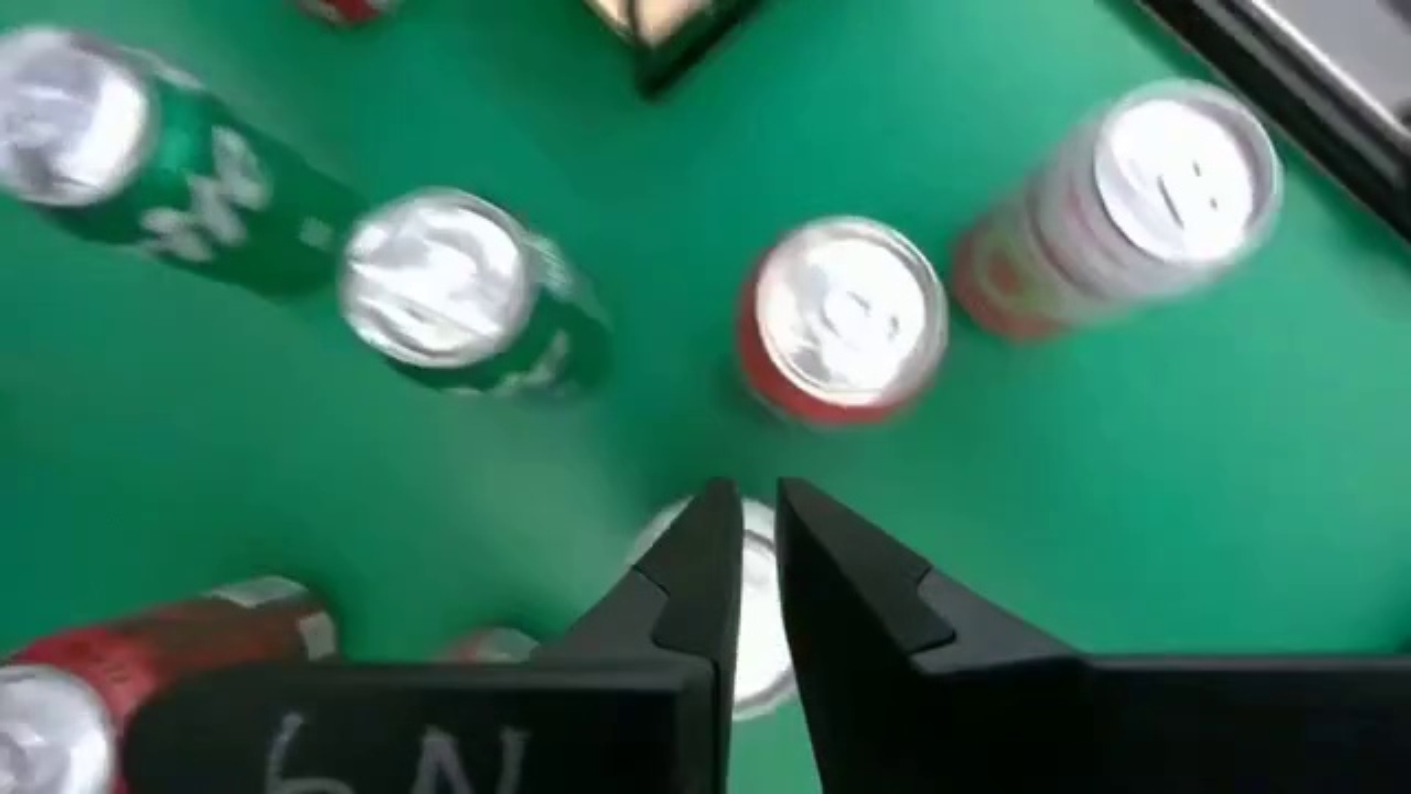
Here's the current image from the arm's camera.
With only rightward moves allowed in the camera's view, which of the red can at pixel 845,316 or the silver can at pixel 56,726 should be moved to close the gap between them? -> the silver can
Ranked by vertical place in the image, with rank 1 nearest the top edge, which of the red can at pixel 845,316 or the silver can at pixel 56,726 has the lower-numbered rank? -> the red can
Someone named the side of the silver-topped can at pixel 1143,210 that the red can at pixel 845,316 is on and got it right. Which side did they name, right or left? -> left
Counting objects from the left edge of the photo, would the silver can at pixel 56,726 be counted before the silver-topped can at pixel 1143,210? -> yes
